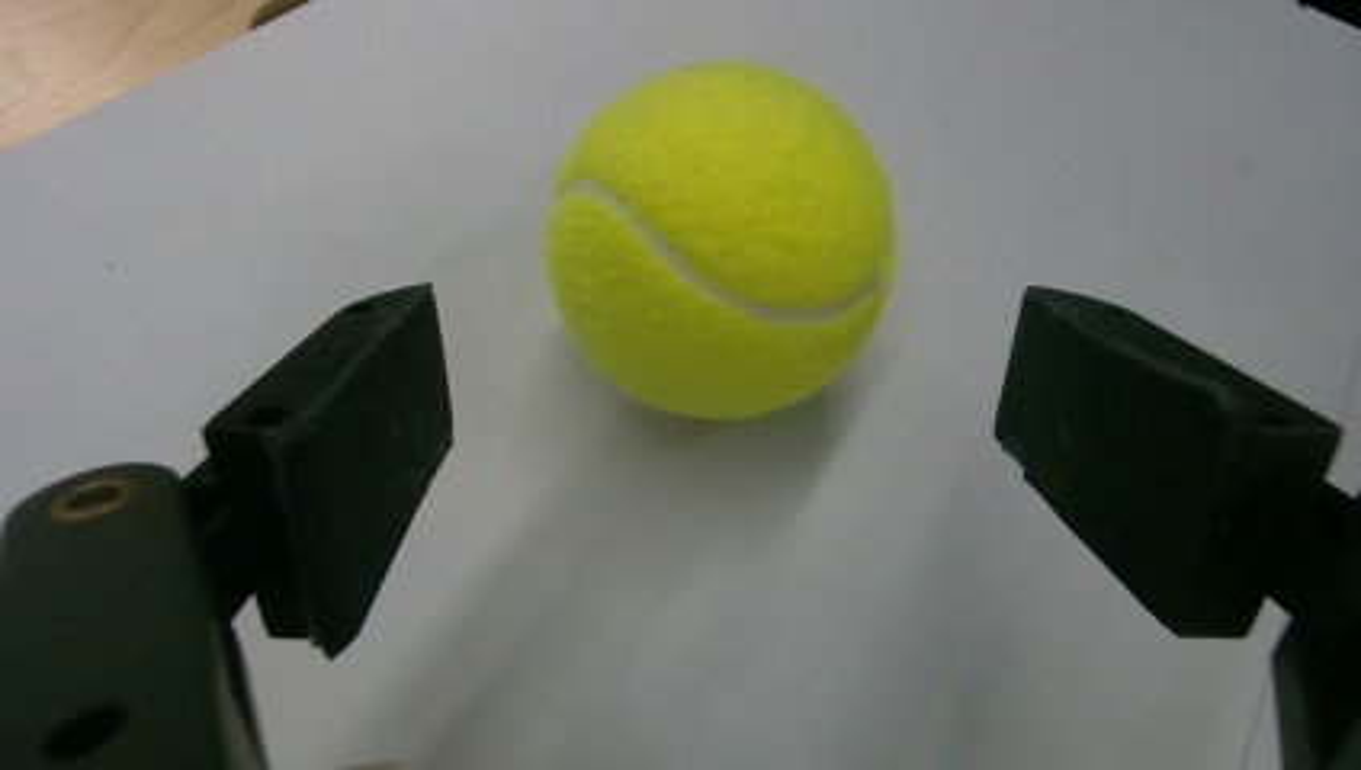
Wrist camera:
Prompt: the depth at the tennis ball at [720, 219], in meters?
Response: approximately 0.105 meters

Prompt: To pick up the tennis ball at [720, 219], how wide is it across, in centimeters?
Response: approximately 6.0 centimeters

